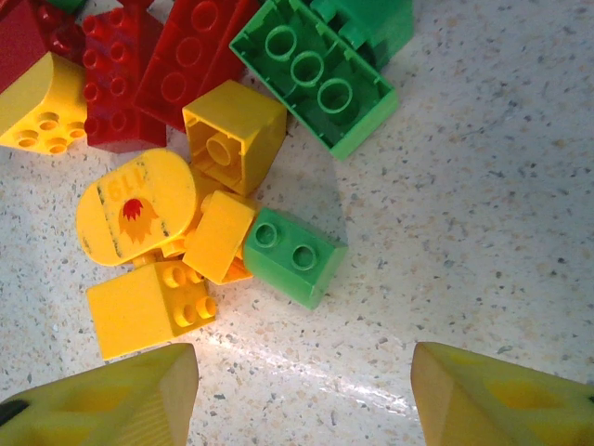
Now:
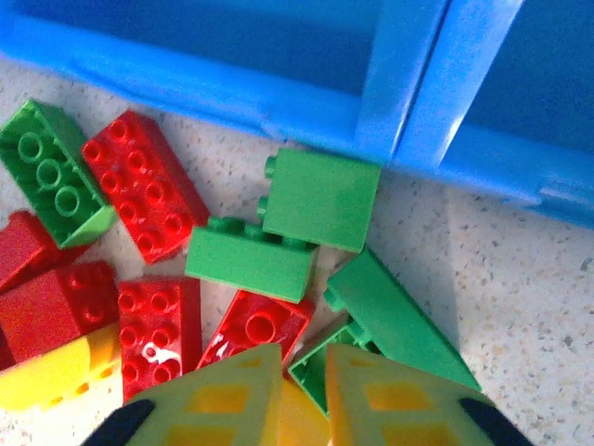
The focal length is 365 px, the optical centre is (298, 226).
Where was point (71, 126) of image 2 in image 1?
out of view
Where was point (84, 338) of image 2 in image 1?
[49, 54]
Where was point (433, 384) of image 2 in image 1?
on the gripper
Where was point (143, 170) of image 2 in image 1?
out of view
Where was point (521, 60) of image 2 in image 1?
out of view
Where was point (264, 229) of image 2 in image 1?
out of view
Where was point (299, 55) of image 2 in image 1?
out of view
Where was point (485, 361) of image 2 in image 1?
[437, 37]
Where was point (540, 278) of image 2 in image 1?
out of view
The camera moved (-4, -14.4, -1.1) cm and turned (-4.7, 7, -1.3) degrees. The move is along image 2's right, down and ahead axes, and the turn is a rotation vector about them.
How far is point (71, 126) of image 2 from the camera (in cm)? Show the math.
Match in image 1: out of view, so can't triangulate
Depth ≈ 17.7 cm
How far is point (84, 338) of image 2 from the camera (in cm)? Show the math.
Match in image 1: (49, 54)
Lens distortion: small
With the camera's turn undone = (49, 54) rotated by (4.7, -7, 1.3) degrees = (-32, -12)
Shift in y = -12 − 338 = -350 px
Pixels from centre = -12 − 226 = -238 px
Depth = (focal length × move down − pixels from centre × move ahead) ÷ shift = (365 × (-14.4) − (-238) × (-1.1)) ÷ (-350) = (-5256 − 261.8) ÷ (-350) = -5517.8 ÷ (-350) = 15.8 cm
